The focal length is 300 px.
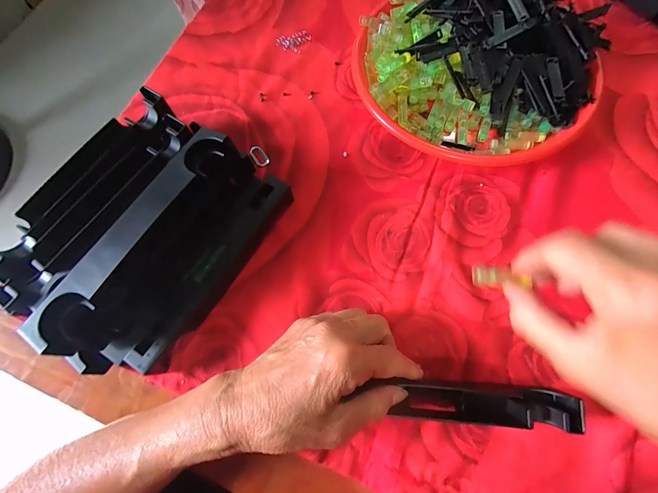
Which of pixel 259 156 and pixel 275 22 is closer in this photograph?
pixel 259 156

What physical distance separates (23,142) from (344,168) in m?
1.244

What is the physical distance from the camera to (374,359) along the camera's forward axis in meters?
0.204

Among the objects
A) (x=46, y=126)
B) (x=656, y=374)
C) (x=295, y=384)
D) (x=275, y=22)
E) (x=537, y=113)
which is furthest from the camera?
(x=46, y=126)

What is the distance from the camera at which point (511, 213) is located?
29.6 cm

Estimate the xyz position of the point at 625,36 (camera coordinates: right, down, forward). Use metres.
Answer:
(0.349, -0.247, 0.357)

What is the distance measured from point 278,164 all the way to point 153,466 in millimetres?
266

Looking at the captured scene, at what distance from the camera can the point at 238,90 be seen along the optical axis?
1.153 ft

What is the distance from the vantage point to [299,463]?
0.233 metres

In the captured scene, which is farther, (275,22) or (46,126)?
(46,126)

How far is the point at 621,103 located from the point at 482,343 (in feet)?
1.025

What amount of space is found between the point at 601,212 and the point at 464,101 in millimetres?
171

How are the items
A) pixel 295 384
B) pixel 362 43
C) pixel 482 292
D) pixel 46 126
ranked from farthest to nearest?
pixel 46 126
pixel 362 43
pixel 482 292
pixel 295 384

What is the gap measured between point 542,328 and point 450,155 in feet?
0.651

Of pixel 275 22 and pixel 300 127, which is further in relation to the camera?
pixel 275 22

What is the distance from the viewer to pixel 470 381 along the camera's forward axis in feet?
0.826

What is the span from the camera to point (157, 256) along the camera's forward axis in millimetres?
240

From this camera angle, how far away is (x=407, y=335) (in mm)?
265

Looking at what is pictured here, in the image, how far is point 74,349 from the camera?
0.215m

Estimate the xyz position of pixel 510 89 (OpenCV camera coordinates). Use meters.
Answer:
(0.183, -0.158, 0.306)

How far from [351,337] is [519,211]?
0.213 metres

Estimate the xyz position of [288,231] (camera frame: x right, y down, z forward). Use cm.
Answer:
(-3.9, -1.5, 29.8)

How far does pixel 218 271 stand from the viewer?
0.261 meters
